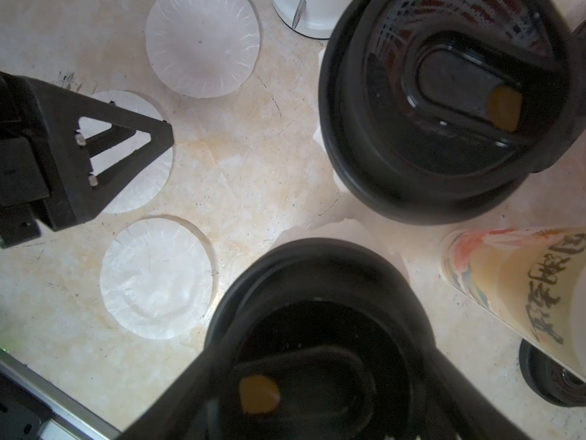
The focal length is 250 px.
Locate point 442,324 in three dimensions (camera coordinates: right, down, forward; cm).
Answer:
(15.5, 10.0, 24.2)

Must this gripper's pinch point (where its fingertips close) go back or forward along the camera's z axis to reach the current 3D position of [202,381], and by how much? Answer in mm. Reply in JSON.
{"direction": "back", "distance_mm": 18}

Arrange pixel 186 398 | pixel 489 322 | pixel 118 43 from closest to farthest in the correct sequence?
pixel 186 398 → pixel 489 322 → pixel 118 43

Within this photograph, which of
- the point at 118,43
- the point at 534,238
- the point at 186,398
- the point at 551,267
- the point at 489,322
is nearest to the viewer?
the point at 186,398

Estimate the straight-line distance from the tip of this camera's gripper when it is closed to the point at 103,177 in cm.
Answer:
14.6

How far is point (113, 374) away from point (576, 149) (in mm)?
520

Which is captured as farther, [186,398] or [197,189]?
[197,189]

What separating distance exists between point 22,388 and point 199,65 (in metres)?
0.362

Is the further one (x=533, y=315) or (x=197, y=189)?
(x=197, y=189)

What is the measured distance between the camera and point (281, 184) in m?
0.250

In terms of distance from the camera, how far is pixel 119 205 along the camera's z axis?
10.50 inches

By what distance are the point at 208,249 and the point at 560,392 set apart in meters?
0.371

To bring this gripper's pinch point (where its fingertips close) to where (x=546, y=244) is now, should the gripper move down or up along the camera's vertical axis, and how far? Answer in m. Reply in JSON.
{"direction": "up", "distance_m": 0.037}

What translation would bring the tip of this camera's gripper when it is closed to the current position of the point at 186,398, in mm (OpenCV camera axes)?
(-38, -4, -25)

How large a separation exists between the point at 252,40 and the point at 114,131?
0.154 metres

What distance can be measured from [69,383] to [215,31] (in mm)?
368

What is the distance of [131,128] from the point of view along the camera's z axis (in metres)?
0.163

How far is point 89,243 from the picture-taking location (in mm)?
272

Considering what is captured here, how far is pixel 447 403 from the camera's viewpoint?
6.3cm

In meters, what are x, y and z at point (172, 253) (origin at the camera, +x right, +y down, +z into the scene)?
(-0.120, 0.032, 0.263)

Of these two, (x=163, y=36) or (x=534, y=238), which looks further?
(x=163, y=36)

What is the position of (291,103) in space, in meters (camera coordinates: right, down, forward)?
(0.000, -0.108, 0.244)

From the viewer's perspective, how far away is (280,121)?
0.246 metres

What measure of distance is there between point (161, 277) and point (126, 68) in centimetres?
19.6

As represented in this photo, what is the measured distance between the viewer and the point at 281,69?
0.243 metres

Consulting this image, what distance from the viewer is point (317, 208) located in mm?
247

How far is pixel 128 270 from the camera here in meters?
0.269
